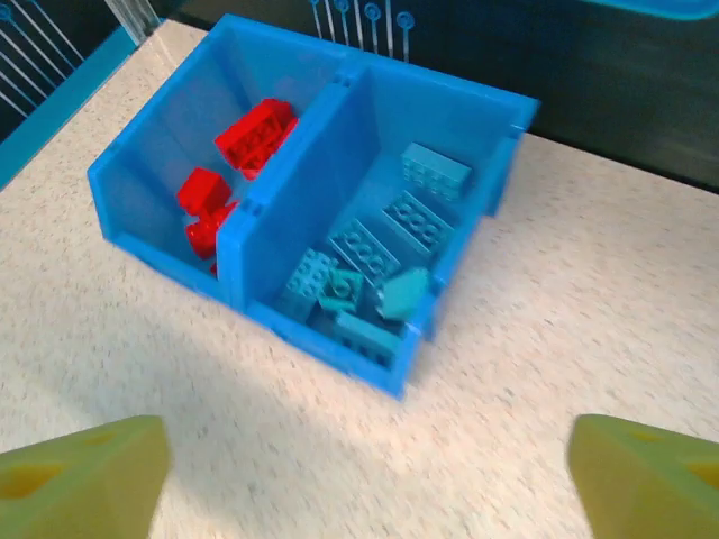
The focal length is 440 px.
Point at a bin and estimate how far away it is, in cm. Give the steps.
Location: (449, 112)
Opposite edges: (232, 307), (363, 52)
Size in pixels = sqrt((363 - 232)**2 + (307 - 52)**2) = 287 px
Physical size ~ 24.1 cm
Depth = focal length * physical size / size in pixels = 440 * 24.1 / 287 = 36.9 cm
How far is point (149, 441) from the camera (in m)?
0.086
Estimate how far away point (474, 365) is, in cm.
36.7
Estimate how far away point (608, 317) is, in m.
0.368
